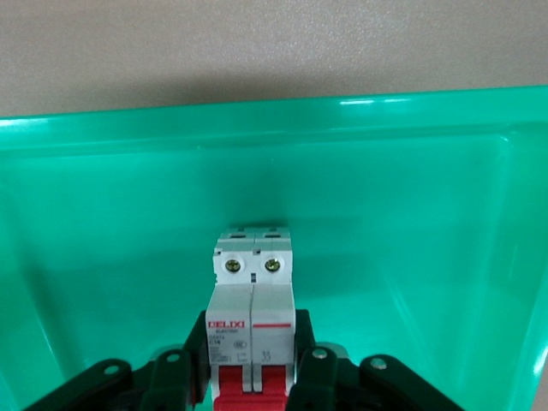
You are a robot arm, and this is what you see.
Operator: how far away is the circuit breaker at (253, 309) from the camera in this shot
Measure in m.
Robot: 0.135 m
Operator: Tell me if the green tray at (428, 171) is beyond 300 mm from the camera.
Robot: No
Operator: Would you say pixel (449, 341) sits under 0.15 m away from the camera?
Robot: No
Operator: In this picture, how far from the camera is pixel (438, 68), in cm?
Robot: 15.6 cm
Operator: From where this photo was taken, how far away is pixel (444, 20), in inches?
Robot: 5.8 in
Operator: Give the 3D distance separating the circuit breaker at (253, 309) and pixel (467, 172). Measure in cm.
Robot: 13.1 cm
